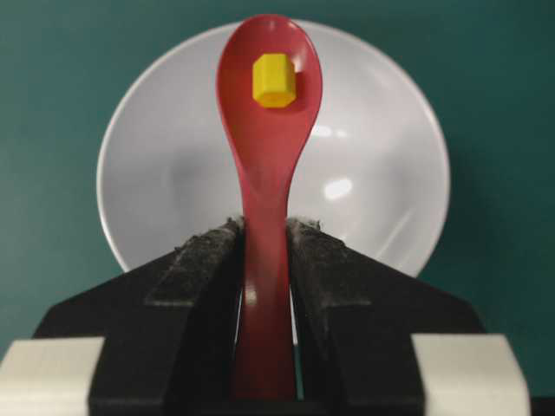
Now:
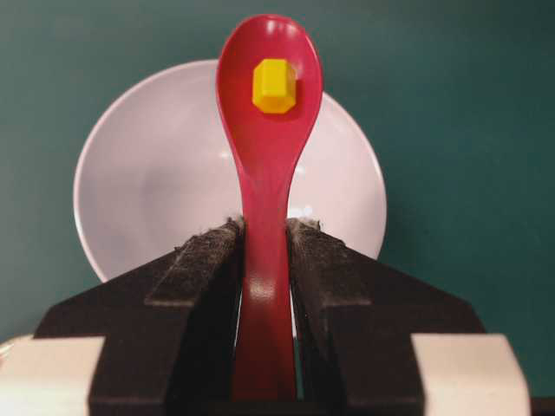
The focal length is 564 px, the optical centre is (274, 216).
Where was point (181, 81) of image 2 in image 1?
[197, 54]
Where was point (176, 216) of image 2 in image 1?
[212, 201]
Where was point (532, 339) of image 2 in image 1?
out of view
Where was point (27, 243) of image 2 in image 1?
[61, 248]
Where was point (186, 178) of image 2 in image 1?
[218, 159]
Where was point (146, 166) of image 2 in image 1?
[173, 152]
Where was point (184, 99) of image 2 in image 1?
[203, 73]
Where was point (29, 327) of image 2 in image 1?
hidden
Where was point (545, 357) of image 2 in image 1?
out of view
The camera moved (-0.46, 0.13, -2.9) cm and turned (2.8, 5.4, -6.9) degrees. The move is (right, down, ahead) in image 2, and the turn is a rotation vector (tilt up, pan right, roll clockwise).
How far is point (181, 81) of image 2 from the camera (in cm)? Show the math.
In image 1: (197, 54)
Lens distortion: small
Corrected for the turn = (197, 54) rotated by (-2.8, -5.4, 6.9) degrees = (162, 70)
Shift in x = 162 − 181 = -19 px
Pixels from centre = 162 − 274 = -112 px
Depth = (focal length × move right − pixels from centre × move ahead) ÷ shift = (564 × (-0.46) − (-112) × (-2.9)) ÷ (-19) = (-259.44 − 324.8) ÷ (-19) = -584.24 ÷ (-19) = 30.7 cm
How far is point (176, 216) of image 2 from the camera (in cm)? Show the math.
In image 1: (212, 201)
Lens distortion: small
Corrected for the turn = (212, 201) rotated by (-2.8, -5.4, 6.9) degrees = (158, 218)
Shift in x = 158 − 176 = -18 px
Pixels from centre = 158 − 274 = -116 px
Depth = (focal length × move right − pixels from centre × move ahead) ÷ shift = (564 × (-0.46) − (-116) × (-2.9)) ÷ (-18) = (-259.44 − 336.4) ÷ (-18) = -595.84 ÷ (-18) = 33.1 cm
